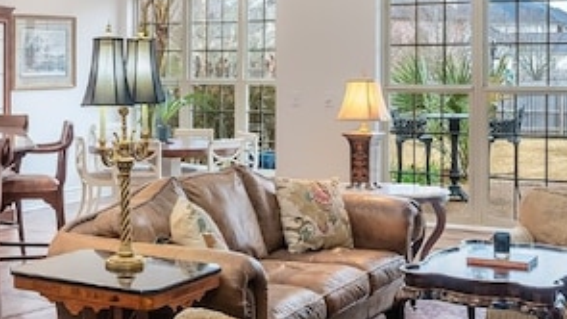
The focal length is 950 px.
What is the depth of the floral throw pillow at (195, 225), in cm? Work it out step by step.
Opposite edges: (172, 207), (227, 250)
True span ≈ 31.6 cm
Apparent span = √((227 - 172)² + (250 - 207)²) = 70 px
Depth = focal length · true span / apparent span = 950 · 31.6 / 70 = 428.9 cm
